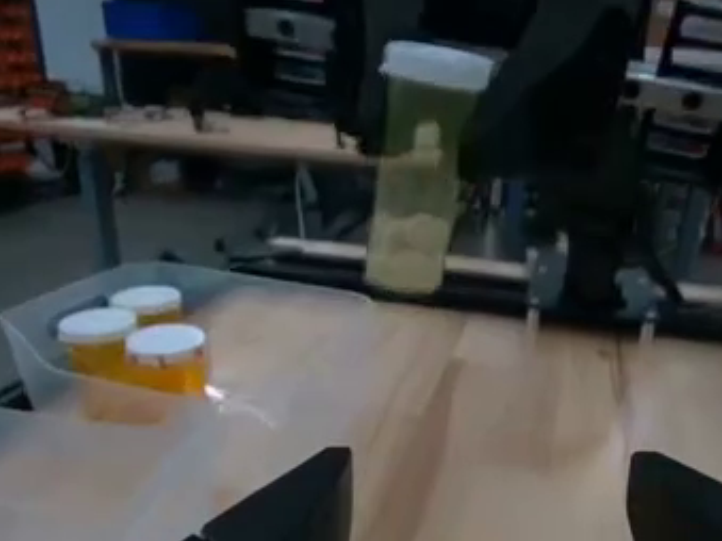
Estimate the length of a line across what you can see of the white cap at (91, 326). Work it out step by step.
Physical span ~ 4.5 cm
Opposite edges: (58, 326), (135, 326)
Span in pixels = 135 - 58 = 77 px
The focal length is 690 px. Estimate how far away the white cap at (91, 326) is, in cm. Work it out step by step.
Depth = focal length * physical span / span in pixels = 690 * 4.5 / 77 = 40.3 cm
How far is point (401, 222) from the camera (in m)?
0.186
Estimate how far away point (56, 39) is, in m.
4.336
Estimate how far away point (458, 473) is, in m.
0.427
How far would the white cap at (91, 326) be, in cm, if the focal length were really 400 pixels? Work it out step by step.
Depth = focal length * physical span / span in pixels = 400 * 4.5 / 77 = 23.4 cm
